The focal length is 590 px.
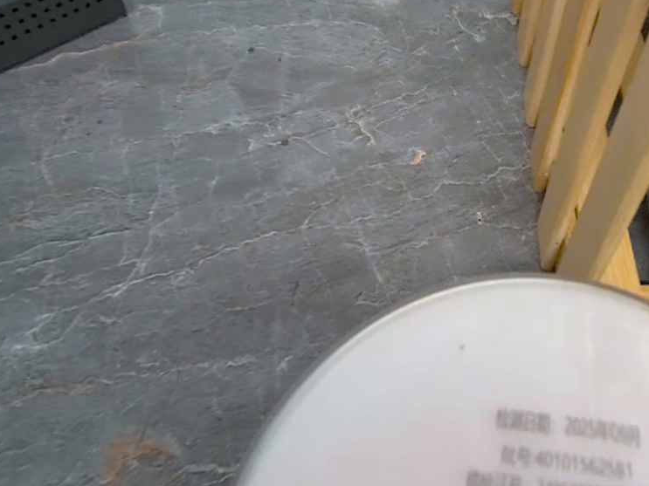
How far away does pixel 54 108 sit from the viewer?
284 mm

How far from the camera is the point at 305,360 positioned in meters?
0.213

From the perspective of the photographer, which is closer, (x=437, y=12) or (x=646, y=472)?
(x=646, y=472)

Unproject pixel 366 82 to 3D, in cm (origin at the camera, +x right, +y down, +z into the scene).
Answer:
(2.1, -7.1, 28.1)

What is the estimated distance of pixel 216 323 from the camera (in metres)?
0.225

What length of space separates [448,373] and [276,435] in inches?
0.97

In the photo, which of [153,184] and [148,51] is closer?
[153,184]

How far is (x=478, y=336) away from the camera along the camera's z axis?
3.60 inches

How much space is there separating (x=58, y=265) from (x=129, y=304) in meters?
0.029

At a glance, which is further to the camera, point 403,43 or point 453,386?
point 403,43

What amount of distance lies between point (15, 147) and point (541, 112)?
0.664ft

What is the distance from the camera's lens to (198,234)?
0.245 m

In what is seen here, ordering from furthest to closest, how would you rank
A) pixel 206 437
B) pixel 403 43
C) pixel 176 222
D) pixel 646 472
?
1. pixel 403 43
2. pixel 176 222
3. pixel 206 437
4. pixel 646 472

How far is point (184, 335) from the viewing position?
224 millimetres

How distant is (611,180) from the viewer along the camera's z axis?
0.135 meters

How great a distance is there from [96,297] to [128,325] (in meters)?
0.016

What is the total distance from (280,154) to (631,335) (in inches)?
7.60

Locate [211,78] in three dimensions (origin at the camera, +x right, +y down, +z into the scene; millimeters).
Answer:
(-45, -69, 288)

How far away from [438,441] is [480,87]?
223 millimetres

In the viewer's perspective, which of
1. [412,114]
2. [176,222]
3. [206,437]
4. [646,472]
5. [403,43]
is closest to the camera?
[646,472]

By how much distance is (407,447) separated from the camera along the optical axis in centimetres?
8.3

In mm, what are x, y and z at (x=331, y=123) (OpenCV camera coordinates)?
(5, -49, 268)

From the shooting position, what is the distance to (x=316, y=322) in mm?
220
